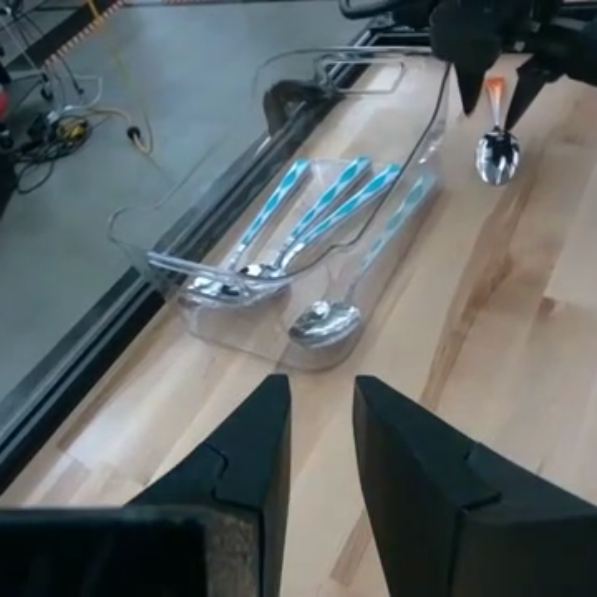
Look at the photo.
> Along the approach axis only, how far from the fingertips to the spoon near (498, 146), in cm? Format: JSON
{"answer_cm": 37.1}
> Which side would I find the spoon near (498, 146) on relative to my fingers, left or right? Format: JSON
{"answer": "right"}
